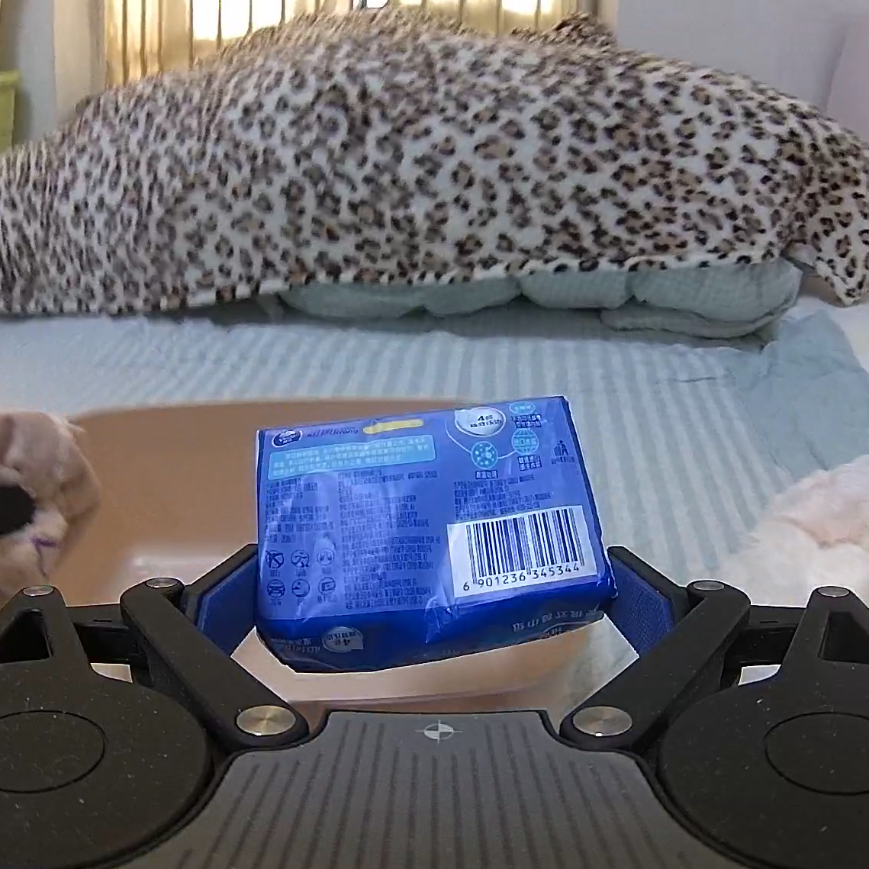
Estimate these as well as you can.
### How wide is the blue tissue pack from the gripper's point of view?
8.0 cm

